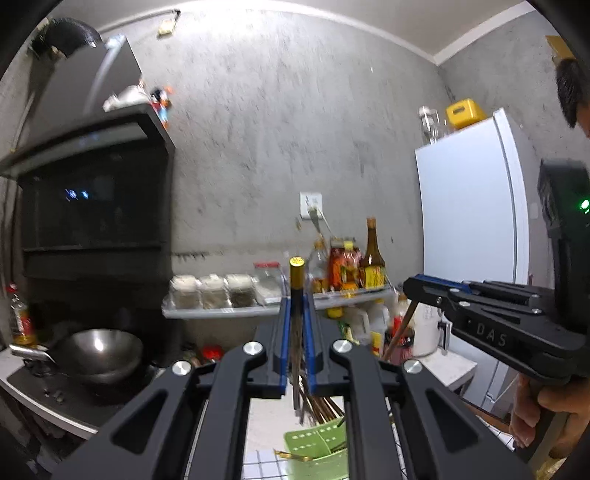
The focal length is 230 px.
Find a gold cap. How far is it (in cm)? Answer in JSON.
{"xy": [298, 264], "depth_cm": 10.9}
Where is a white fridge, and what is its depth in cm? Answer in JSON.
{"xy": [482, 219], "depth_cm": 62.6}
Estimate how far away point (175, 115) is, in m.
0.698
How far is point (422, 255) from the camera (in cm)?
97.7
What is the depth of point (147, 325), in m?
0.682
